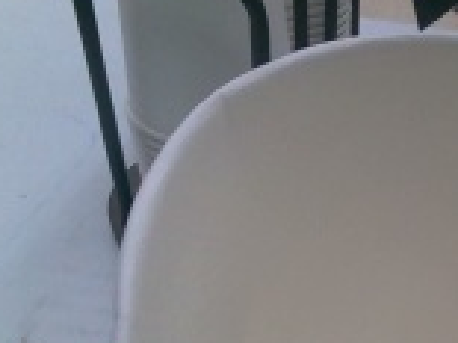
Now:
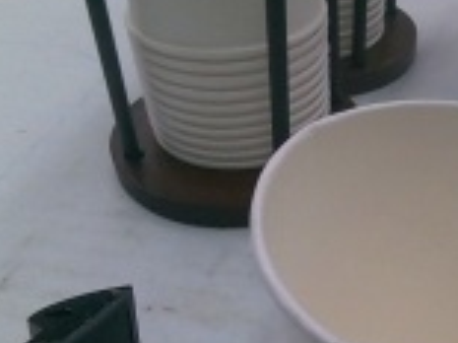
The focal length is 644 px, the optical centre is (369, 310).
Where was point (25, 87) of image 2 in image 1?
[21, 152]
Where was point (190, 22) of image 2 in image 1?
[188, 117]
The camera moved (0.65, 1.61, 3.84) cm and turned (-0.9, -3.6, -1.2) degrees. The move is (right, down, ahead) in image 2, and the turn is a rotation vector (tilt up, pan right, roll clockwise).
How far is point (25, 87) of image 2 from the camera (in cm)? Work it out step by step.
In image 1: (21, 152)
Lens distortion: small
Corrected for the turn = (21, 152) rotated by (0.9, 3.6, 1.2) degrees = (74, 140)
Parallax in y = 140 - 87 = 53 px
Pixels from centre = 140 - 310 = -170 px
Depth = (focal length * move down - pixels from centre * move ahead) / parallax = (644 * 1.61 - (-170) * 3.84) / 53 = (1036.84 - (-652.8)) / 53 = 1689.64 / 53 = 31.9 cm
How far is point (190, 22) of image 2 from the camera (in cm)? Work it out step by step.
In image 1: (188, 117)
Lens distortion: small
Corrected for the turn = (188, 117) rotated by (0.9, 3.6, 1.2) degrees = (234, 106)
Parallax in y = 106 - 22 = 84 px
Pixels from centre = 106 - 310 = -204 px
Depth = (focal length * move down - pixels from centre * move ahead) / parallax = (644 * 1.61 - (-204) * 3.84) / 84 = (1036.84 - (-783.36)) / 84 = 1820.2 / 84 = 21.7 cm
